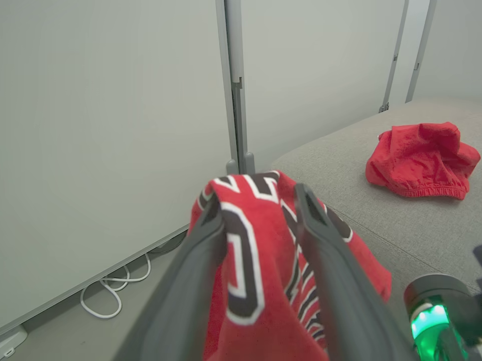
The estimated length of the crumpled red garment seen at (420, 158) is 18.6 cm.
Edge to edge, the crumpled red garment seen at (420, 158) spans 12.5 cm.
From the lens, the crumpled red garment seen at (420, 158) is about 42.9 cm away.
